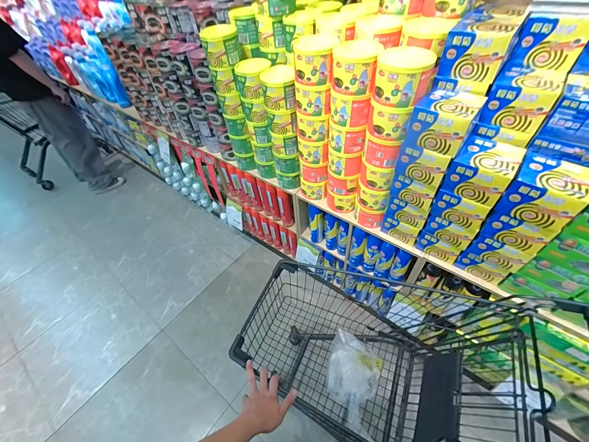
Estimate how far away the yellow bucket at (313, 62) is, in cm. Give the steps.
Opposite edges: (315, 34), (315, 85)
True span ≈ 16.6 cm
Apparent span = 85 - 34 = 51 px
Focal length ≈ 260 px
Distance from the camera = focal length * true span / apparent span = 260 * 16.6 / 51 = 84.6 cm
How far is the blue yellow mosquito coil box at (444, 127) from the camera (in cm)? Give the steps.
Opposite edges: (402, 147), (486, 97)
True span ≈ 26.0 cm
Apparent span = sqrt((486 - 402)^2 + (147 - 97)^2) = 98 px
Distance from the camera = focal length * true span / apparent span = 260 * 26.0 / 98 = 69.0 cm
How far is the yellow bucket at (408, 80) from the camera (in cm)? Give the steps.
Opposite edges: (374, 76), (433, 76)
True span ≈ 15.7 cm
Apparent span = 433 - 374 = 59 px
Distance from the camera = focal length * true span / apparent span = 260 * 15.7 / 59 = 69.2 cm
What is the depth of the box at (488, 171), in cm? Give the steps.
Opposite edges: (453, 159), (512, 179)
True span ≈ 17.1 cm
Apparent span = sqrt((512 - 453)^2 + (179 - 159)^2) = 62 px
Distance from the camera = focal length * true span / apparent span = 260 * 17.1 / 62 = 71.7 cm
